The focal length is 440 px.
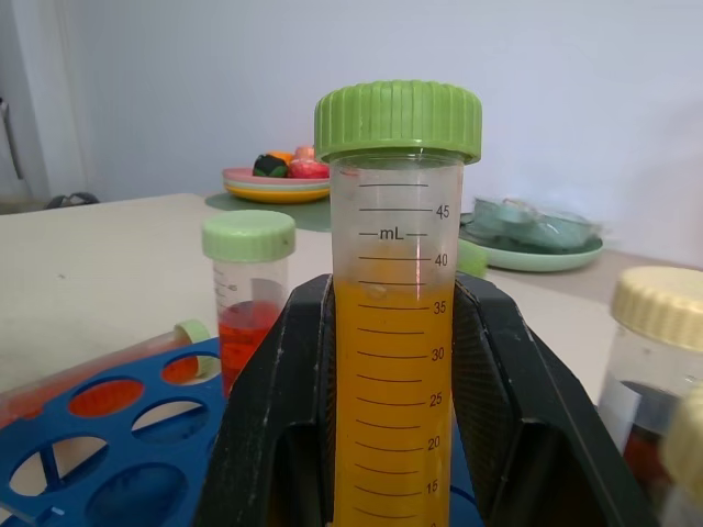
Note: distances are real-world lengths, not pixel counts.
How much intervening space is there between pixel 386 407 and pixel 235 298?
0.090 metres

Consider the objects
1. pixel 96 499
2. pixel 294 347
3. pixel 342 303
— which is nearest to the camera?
pixel 294 347

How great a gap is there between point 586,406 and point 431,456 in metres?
0.042

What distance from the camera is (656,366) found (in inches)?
4.53

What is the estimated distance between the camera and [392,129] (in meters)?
0.076

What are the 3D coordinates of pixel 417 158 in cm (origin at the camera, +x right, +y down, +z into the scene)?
(1.3, -1.9, 8.0)

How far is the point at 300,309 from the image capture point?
7.9 cm

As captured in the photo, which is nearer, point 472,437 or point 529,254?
point 472,437

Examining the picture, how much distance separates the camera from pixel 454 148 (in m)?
0.079

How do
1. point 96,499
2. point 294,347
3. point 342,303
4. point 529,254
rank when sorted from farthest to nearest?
point 529,254 → point 96,499 → point 342,303 → point 294,347

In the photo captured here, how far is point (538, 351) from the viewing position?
67mm

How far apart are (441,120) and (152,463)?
0.439 ft

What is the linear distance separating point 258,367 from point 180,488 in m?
0.094

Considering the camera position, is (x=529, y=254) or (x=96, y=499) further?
(x=529, y=254)

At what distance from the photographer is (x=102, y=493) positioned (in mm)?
126

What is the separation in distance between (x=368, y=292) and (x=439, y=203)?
0.022 metres

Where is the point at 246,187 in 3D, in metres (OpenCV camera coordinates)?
(-0.164, -0.122, 0.698)

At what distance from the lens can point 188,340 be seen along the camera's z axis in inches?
9.76

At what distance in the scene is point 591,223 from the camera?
507 millimetres

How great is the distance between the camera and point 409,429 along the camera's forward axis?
8.9 centimetres

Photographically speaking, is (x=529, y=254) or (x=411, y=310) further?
(x=529, y=254)

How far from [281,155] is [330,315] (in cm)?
75.5

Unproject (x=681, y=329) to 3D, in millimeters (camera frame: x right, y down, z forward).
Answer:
(83, 17, 109)
